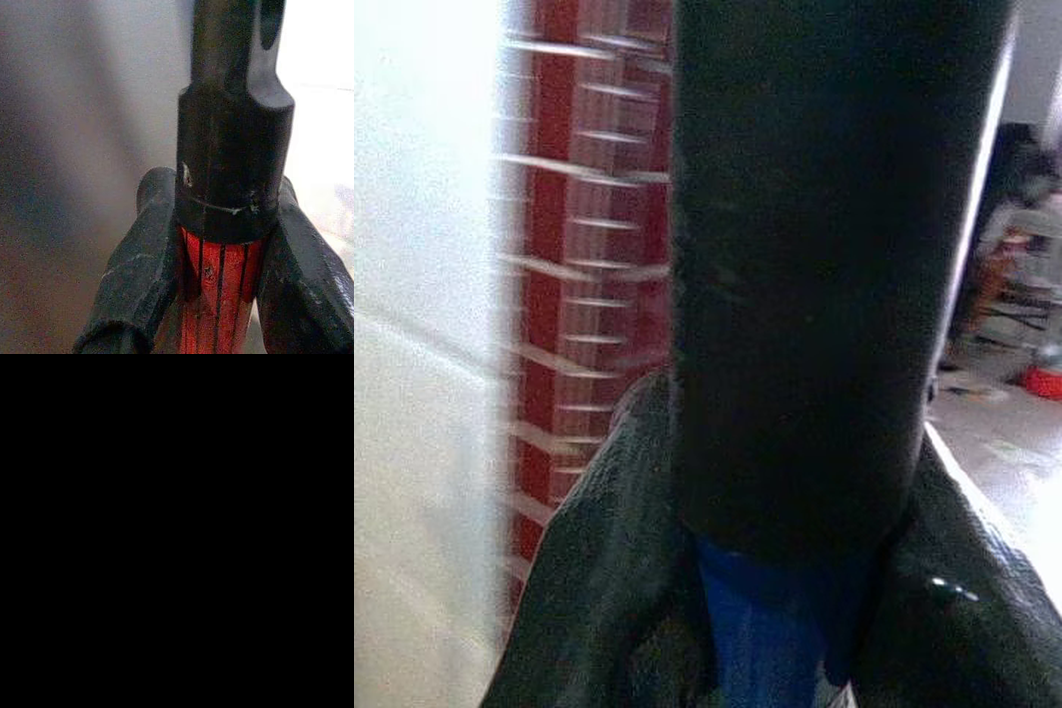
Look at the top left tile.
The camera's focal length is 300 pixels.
measured distance the dustpan handle at pixel [219, 284] to the surface at [181, 141]	36 millimetres
the dustpan handle at pixel [219, 284] camera depth	71 millimetres
estimated 3D distance, the surface at [246, 209] to the surface at [330, 203]	446 millimetres
the surface at [209, 212] depth estimate	62 millimetres
depth of the surface at [217, 231]	63 millimetres
the surface at [269, 176] range from camera	60 millimetres
